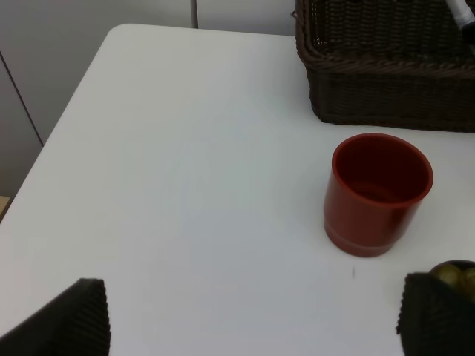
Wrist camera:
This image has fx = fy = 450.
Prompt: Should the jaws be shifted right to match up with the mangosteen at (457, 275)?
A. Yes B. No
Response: A. Yes

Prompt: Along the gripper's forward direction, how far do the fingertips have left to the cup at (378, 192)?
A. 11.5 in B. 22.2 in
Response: A. 11.5 in

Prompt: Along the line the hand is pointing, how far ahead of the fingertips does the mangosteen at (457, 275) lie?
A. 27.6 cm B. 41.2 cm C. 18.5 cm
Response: C. 18.5 cm

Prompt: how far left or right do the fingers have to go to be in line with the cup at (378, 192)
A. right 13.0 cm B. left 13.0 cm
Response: A. right 13.0 cm

